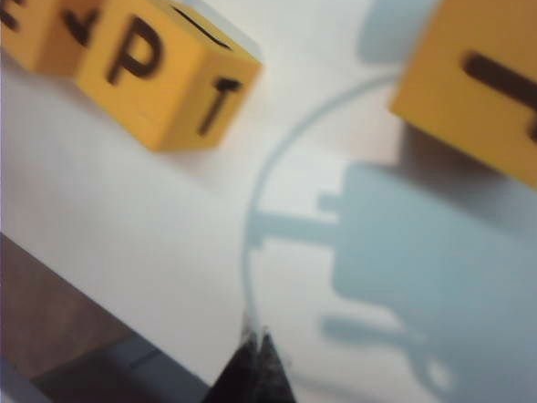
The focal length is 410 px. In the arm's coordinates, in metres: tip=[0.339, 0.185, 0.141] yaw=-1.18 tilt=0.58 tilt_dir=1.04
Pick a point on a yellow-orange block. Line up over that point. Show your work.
Yellow-orange block: at (160, 61)
Where the gripper would land: (364, 241)
Error right in the image ≈ -0.072 m
Error up in the image ≈ 0.076 m
Image right, in the arm's axes = (cos(yaw), sin(yaw)) = (cos(-1.18), sin(-1.18)) = (0.381, -0.925)
Image up, in the arm's axes = (-sin(yaw), cos(yaw)) = (0.925, 0.381)
Move = error right × image right + error up × image up = -0.072 × (0.381, -0.925) + 0.076 × (0.925, 0.381) = (0.043, 0.096) m
Target = tip + move = (0.339, 0.185) + (0.043, 0.096) = (0.382, 0.281) m
Distance to move = √(0.043² + 0.096²) = 0.105 m
Lined up to begin with (within 0.02 m)? 0.105 ≥ 0.02, so no
